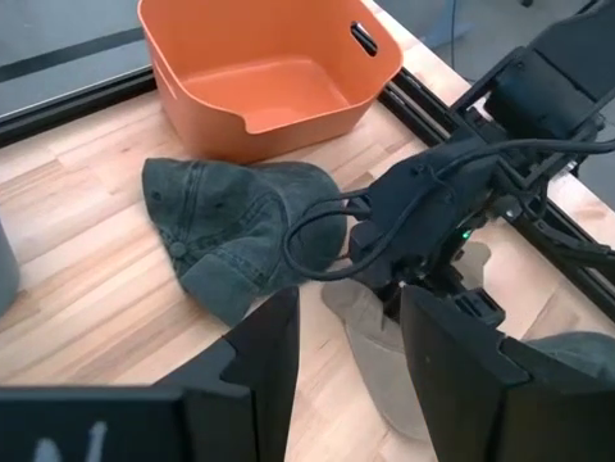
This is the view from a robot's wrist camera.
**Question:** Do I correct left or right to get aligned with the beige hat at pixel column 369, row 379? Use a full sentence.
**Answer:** With the gripper as reference, the beige hat at pixel column 369, row 379 sits to the right.

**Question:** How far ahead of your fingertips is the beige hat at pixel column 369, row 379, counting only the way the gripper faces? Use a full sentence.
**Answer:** Along the gripper's pointing direction, the beige hat at pixel column 369, row 379 lies ahead of the fingertips by 24.3 centimeters.

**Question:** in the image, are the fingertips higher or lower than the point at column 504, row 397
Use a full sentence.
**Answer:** In the image, the fingertips appear higher than the point at column 504, row 397.

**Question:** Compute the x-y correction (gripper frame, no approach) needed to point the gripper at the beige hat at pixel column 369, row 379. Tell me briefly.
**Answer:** Shift 4.4 centimeters right and 22.0 centimeters down.

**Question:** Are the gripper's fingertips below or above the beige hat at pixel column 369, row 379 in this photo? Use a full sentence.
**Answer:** The gripper's fingertips appear above the beige hat at pixel column 369, row 379 in the photo.

